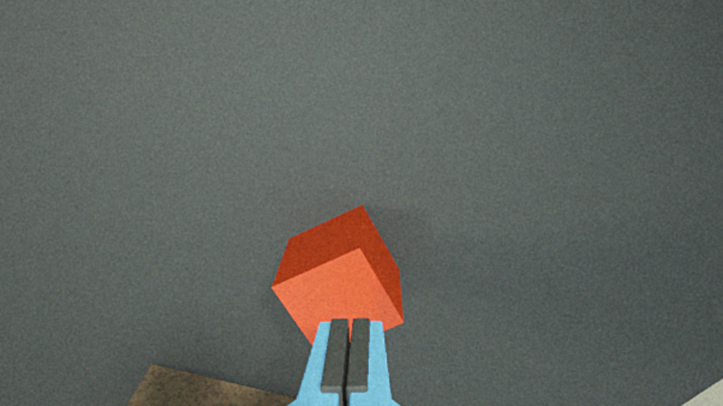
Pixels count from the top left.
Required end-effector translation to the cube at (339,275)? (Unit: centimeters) 0.5 centimeters to the left, 1.1 centimeters up and 2.1 centimeters forward, relative to the hand.
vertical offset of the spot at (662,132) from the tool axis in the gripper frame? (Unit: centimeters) Approximately 4.8 centimeters up.
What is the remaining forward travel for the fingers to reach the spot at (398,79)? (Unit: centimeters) 5.3 centimeters forward.
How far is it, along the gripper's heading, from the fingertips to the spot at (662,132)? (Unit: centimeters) That'd be 5.4 centimeters.
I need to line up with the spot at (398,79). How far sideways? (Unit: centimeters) I'd say 1.3 centimeters to the right.
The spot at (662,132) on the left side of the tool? no
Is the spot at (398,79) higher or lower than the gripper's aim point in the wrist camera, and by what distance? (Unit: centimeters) Target offset 6.7 centimeters up.
